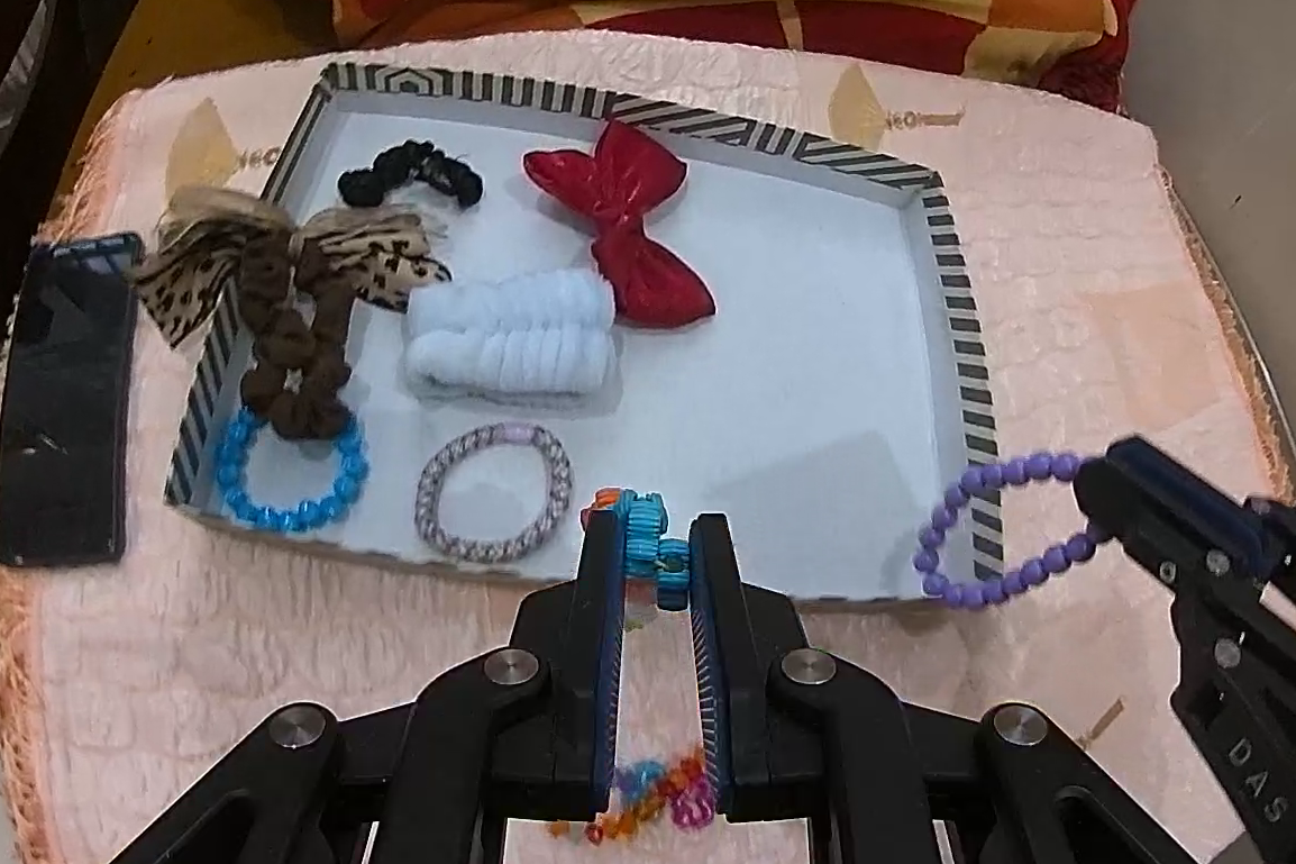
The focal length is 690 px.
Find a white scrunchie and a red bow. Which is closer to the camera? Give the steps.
White scrunchie: pixel (510, 335), depth: about 25.4 cm
Red bow: pixel (628, 223), depth: about 29.9 cm
Comparison: 25.4 < 29.9
Answer: white scrunchie
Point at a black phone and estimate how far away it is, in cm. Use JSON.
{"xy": [66, 402], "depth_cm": 22.4}
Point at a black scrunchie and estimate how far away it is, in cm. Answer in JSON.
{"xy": [409, 174], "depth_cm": 28.7}
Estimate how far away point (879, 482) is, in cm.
29.8
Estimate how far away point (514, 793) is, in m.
0.06
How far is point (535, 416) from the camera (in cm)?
27.7
